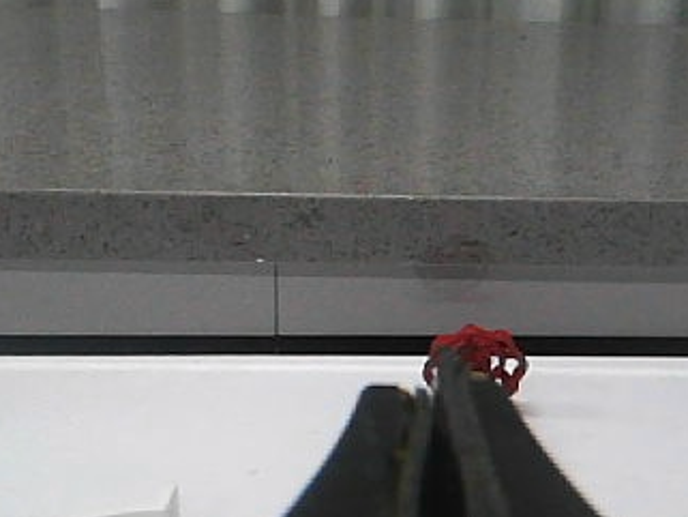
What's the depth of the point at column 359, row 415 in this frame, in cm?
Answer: 11.4
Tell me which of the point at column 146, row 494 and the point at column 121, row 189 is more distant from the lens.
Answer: point at column 121, row 189
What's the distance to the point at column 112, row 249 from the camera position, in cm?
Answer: 57.8
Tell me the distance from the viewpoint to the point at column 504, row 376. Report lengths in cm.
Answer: 53.0
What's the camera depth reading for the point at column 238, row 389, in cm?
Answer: 56.5
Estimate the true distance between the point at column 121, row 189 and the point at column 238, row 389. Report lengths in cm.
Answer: 12.3
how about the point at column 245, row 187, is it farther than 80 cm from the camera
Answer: No.
